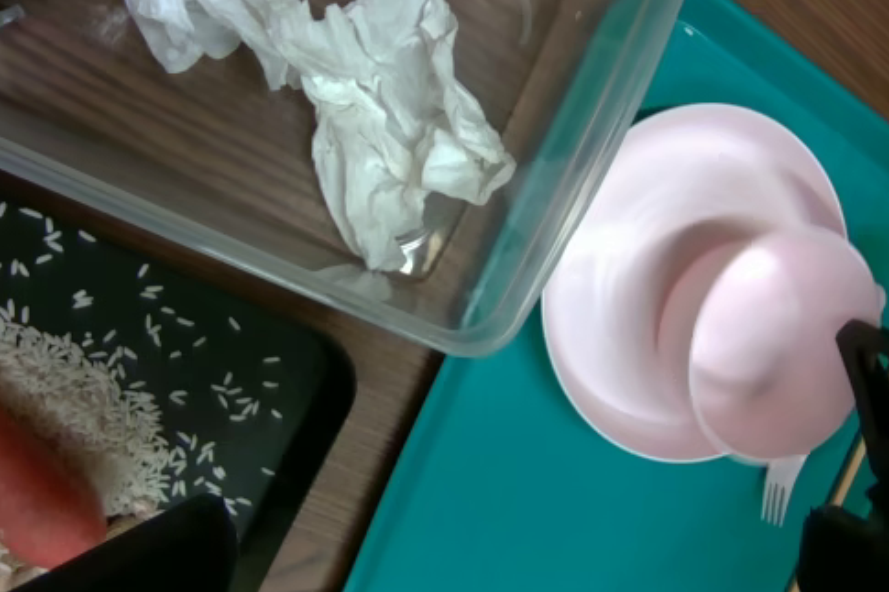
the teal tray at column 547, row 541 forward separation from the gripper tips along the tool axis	17 centimeters
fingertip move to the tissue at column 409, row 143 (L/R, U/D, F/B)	left: 5 centimeters; up: 3 centimeters; forward: 19 centimeters
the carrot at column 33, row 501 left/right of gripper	left
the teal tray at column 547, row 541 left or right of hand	right
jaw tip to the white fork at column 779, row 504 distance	33 centimeters
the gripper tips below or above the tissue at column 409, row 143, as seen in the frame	below
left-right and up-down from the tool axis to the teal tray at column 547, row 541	right: 2 centimeters; down: 18 centimeters
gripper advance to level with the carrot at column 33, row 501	10 centimeters
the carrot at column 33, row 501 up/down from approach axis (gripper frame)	down: 9 centimeters
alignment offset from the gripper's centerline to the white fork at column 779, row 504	right: 16 centimeters; down: 19 centimeters
